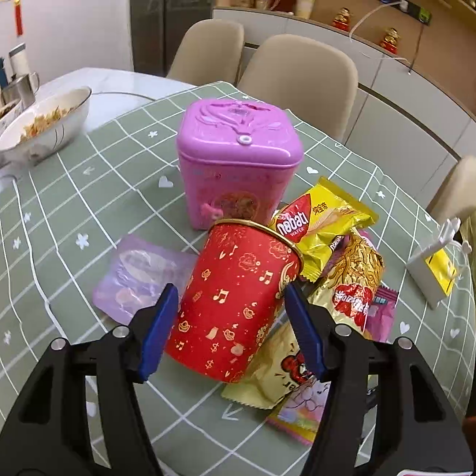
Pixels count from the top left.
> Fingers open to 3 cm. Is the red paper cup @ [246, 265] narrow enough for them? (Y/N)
N.
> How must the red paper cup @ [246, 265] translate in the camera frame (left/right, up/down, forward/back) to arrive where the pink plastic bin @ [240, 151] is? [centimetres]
left by 0.3; up by 6.2; forward by 0.7
